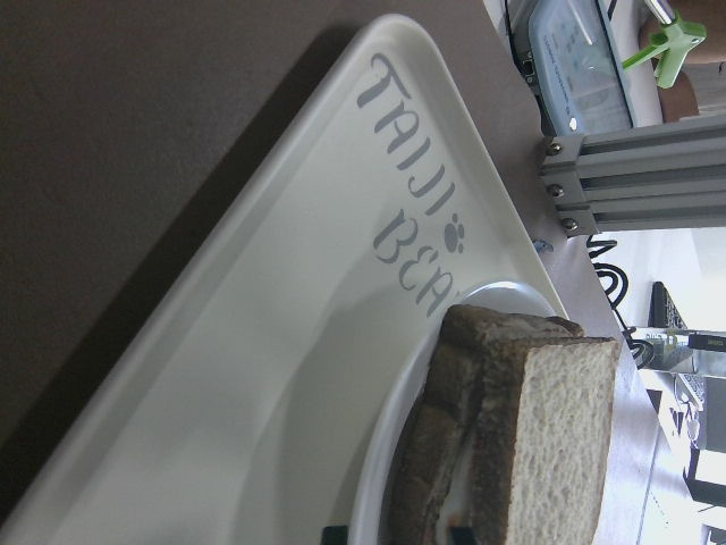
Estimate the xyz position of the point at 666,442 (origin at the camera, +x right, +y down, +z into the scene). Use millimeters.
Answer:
(366, 201, 635)

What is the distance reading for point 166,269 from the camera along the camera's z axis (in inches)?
6.05

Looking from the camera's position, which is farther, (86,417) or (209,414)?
(209,414)

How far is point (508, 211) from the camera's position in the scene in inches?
11.39

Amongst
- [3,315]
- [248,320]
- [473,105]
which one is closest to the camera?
[3,315]

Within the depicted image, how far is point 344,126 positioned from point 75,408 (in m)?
0.134

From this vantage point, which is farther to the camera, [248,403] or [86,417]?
[248,403]

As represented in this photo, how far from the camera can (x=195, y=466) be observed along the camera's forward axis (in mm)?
160

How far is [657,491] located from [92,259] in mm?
667

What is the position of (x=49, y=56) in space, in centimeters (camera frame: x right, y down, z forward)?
(-7.7, -5.4, 12.9)

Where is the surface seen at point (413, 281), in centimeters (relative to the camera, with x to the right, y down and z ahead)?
(2.3, 0.2, 24.3)

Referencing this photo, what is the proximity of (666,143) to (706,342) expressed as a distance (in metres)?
0.598

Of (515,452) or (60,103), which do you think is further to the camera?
(515,452)

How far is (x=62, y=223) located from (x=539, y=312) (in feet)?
0.704

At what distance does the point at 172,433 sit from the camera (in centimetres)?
15.5

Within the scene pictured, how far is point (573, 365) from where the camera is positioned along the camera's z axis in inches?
8.46

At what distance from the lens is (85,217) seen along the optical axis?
13.6 cm

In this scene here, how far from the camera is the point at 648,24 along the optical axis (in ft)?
2.874

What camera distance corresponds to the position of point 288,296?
0.187 m

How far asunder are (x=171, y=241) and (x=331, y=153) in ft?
0.242

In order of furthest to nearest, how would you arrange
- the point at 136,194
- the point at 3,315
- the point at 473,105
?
the point at 473,105
the point at 136,194
the point at 3,315

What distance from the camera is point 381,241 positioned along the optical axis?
225mm

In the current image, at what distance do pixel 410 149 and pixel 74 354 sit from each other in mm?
160
